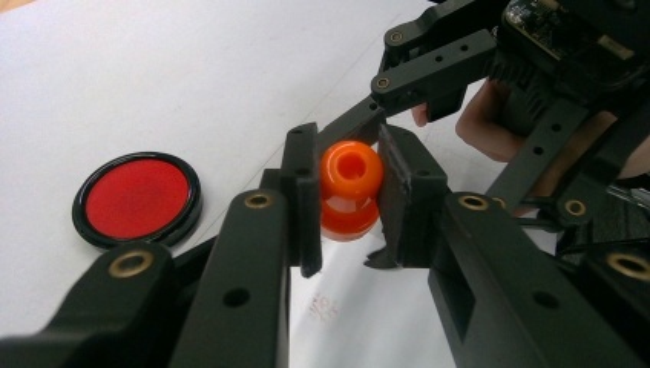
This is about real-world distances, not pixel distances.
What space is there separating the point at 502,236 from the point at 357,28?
1.127 ft

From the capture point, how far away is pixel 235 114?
260mm

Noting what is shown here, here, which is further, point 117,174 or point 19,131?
point 19,131

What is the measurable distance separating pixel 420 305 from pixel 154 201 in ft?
0.533

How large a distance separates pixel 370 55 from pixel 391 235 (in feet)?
0.899

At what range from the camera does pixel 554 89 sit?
0.118 m

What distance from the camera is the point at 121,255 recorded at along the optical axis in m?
0.062

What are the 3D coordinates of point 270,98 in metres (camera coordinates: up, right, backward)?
(0.070, -0.044, -0.275)

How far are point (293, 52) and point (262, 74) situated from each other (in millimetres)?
46

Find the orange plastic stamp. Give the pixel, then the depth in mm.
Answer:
[350, 187], 104 mm

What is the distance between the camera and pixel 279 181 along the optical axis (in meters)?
0.086

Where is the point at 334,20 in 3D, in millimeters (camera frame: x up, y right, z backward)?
(180, 13, -366)

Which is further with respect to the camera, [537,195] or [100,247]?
[100,247]

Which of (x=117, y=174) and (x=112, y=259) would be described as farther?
(x=117, y=174)

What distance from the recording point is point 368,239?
205 millimetres

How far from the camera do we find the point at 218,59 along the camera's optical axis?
0.301 metres

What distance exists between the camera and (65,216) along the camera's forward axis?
0.629 feet

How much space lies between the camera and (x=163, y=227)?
0.592 ft
